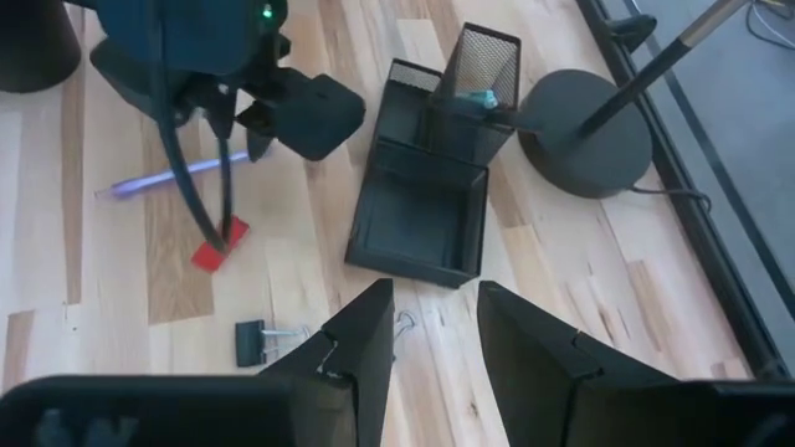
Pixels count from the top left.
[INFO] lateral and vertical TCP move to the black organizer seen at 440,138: Right 2.3 centimeters; up 0.4 centimeters
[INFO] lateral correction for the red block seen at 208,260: Left 16.3 centimeters
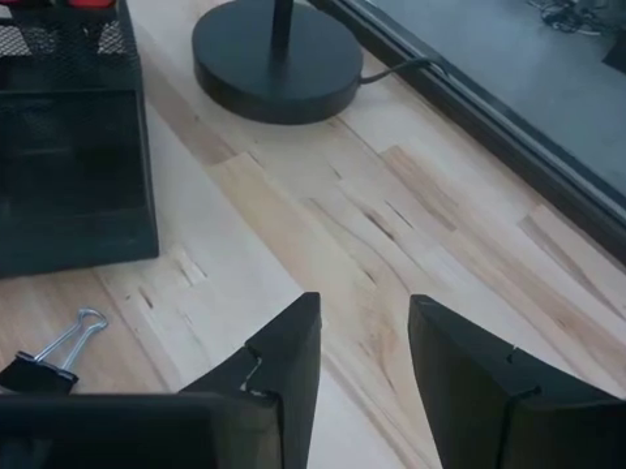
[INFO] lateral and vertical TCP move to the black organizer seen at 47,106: Left 19.1 centimeters; up 3.9 centimeters
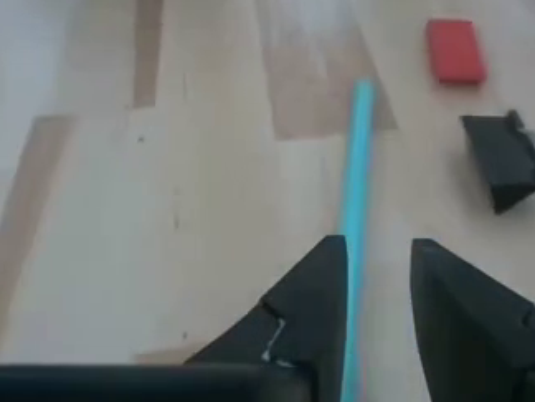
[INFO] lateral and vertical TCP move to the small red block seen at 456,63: Right 4.1 centimeters; up 1.7 centimeters
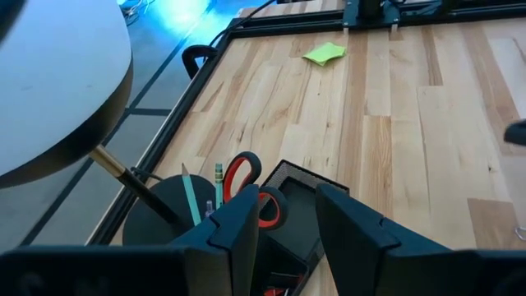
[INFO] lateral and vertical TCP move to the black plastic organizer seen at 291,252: Right 2.2 centimeters; down 17.5 centimeters
